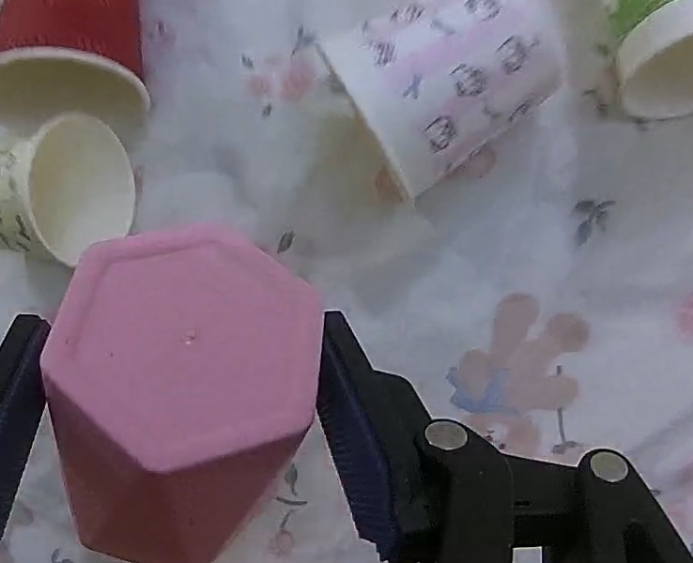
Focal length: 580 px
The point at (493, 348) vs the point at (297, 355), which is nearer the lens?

The point at (297, 355)

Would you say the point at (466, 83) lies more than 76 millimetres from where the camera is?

Yes

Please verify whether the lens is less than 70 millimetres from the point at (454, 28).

No

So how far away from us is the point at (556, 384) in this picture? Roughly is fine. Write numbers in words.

Two hundred eleven millimetres

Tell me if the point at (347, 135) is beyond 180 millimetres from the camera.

Yes

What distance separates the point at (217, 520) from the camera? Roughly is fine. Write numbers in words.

One hundred nine millimetres

